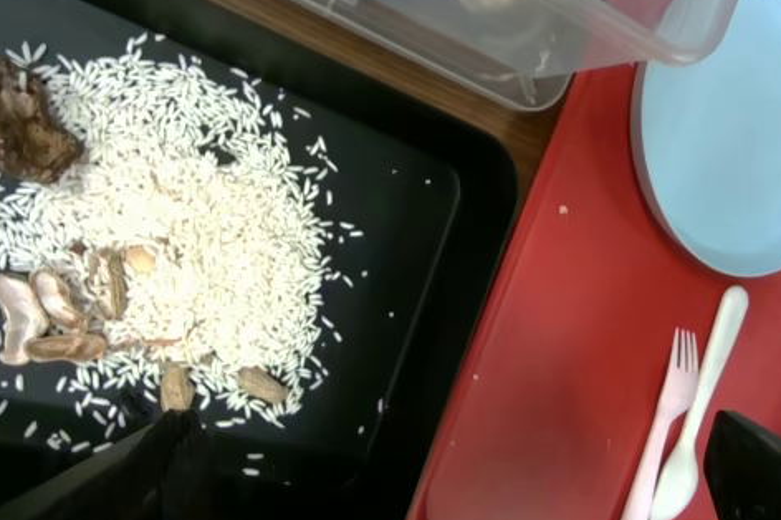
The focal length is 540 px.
Is the white fork near (682, 376) to the gripper's left or to its right?
right
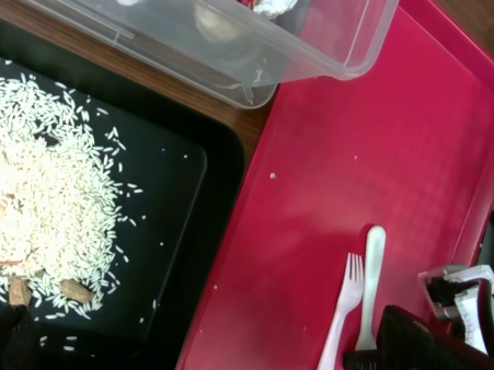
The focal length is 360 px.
Is the black tray near (124, 357) to the gripper's left or to its right?
left
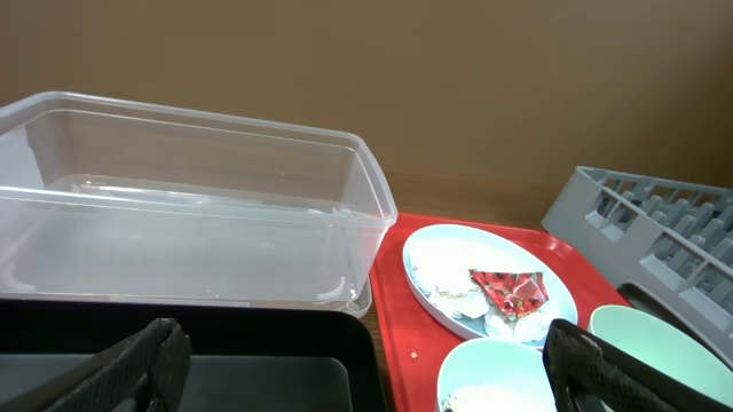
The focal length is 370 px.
Is the black tray near (283, 359) to the gripper's left or to its right?
left
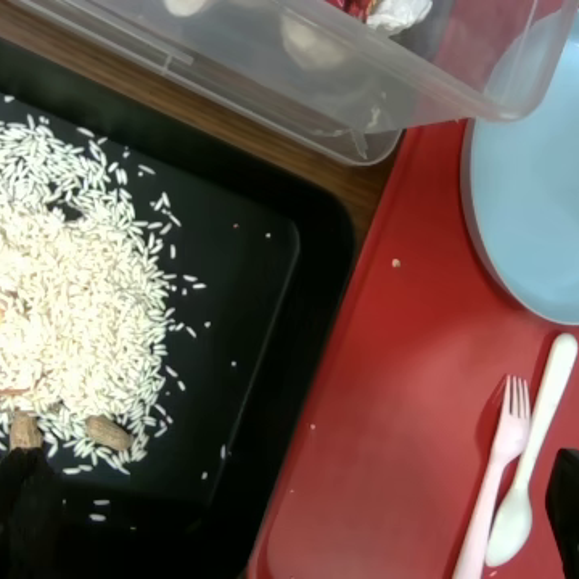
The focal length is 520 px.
Is the plate near (573, 174) to the gripper's left or to its right?
right
